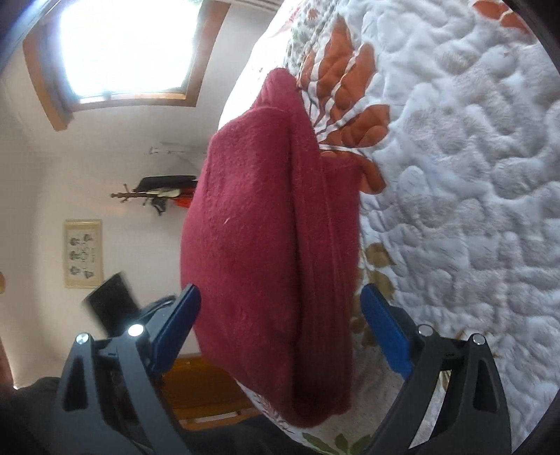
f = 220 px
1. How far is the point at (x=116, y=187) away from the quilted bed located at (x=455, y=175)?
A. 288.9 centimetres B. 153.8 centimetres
A.
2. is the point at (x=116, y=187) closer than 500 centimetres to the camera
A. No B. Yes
B.
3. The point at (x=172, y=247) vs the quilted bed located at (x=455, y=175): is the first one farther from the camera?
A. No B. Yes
B.
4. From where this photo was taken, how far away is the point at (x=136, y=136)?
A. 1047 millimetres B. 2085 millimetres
B.
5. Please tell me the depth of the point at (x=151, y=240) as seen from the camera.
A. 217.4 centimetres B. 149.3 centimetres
A.
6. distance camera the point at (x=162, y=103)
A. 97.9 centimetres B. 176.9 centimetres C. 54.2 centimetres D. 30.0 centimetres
B.
